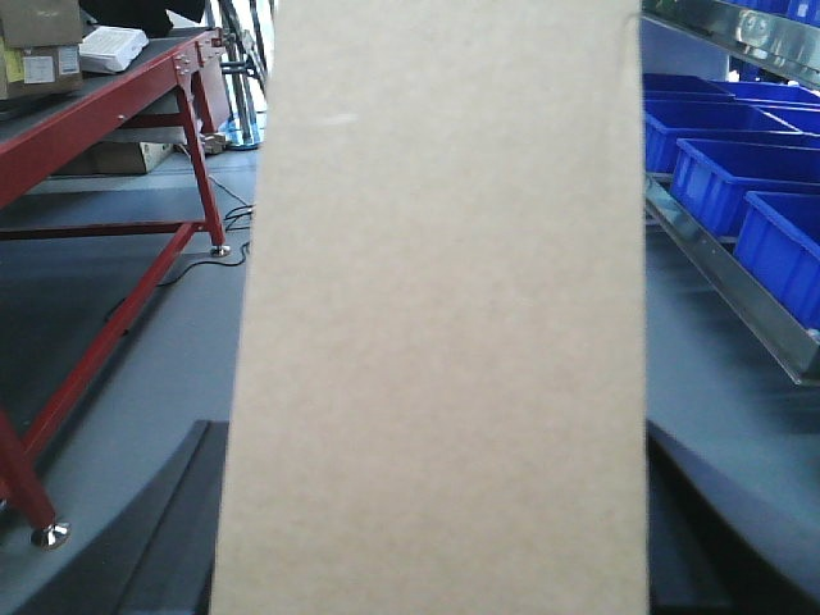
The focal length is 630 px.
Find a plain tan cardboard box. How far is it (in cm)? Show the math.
Location: (442, 320)
Opposite edges: (244, 307), (643, 307)
Span in the image = 643 − 244 = 399 px
True span ≈ 4.8 cm
Distance = focal length × true span / span in the image = 630 × 4.8 / 399 = 7.6 cm
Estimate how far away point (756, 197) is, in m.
1.429
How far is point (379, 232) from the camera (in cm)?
7.8
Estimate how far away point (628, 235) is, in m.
0.077
